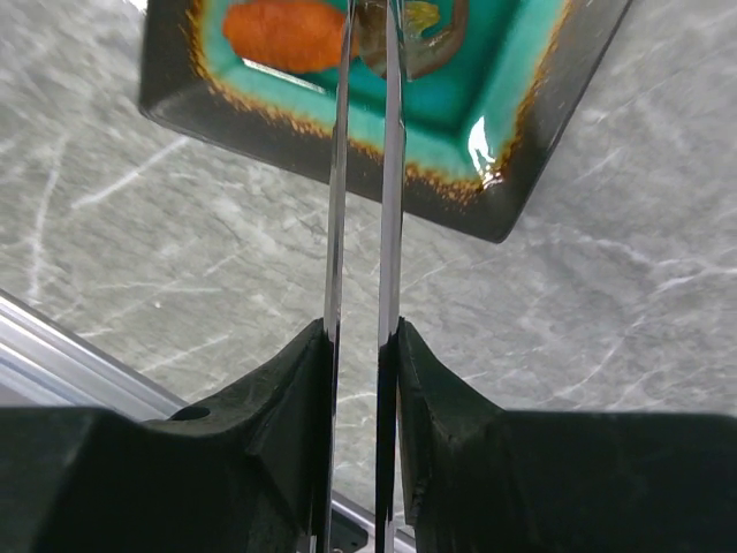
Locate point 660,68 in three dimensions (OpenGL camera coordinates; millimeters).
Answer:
(142, 103, -224)

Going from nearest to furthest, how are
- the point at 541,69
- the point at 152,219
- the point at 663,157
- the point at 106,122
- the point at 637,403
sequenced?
the point at 541,69 < the point at 663,157 < the point at 106,122 < the point at 152,219 < the point at 637,403

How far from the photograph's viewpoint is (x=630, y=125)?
0.782 feet

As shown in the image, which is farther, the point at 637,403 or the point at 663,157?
the point at 637,403

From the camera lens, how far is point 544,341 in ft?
1.02

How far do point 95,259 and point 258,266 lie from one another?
0.388ft

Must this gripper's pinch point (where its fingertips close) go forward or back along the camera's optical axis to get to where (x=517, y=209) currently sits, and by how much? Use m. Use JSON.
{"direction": "forward", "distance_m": 0.092}

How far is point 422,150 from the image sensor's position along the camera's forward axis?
240 mm

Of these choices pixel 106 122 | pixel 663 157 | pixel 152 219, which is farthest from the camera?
pixel 152 219

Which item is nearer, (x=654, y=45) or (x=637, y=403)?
(x=654, y=45)

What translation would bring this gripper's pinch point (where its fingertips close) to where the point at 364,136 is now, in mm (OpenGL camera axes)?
(-1, 91, -90)

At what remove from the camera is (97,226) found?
30.0cm

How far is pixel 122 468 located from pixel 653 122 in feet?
0.91

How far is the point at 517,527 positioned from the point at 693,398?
37.2 cm

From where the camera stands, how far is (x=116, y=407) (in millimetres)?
385

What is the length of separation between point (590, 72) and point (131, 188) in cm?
26.8

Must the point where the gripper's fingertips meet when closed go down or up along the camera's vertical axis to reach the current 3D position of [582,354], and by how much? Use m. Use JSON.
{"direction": "down", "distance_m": 0.037}

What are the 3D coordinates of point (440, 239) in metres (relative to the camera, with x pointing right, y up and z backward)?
(0.039, 0.022, -0.281)

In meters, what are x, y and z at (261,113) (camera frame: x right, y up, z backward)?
(-0.060, 0.084, -0.236)

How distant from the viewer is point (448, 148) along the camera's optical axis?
0.24 metres

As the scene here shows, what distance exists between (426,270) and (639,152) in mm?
137

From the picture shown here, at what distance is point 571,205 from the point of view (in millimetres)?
263

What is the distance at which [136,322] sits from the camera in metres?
0.34

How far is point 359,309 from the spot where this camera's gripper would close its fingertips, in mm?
163

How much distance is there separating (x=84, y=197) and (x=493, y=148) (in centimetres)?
25.6

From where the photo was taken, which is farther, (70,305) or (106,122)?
(70,305)

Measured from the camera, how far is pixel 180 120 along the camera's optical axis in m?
0.24
